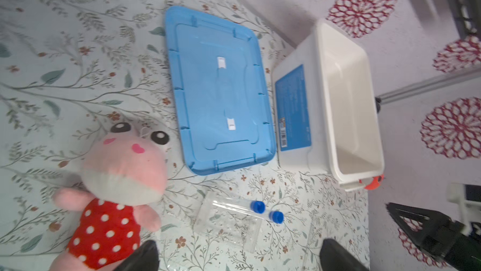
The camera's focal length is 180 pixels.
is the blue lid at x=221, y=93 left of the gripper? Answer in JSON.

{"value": true}

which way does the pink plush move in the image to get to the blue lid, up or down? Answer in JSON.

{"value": "up"}

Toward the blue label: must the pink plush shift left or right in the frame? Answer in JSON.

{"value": "right"}

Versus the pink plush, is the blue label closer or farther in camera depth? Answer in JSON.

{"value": "farther"}

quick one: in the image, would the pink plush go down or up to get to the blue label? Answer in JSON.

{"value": "up"}

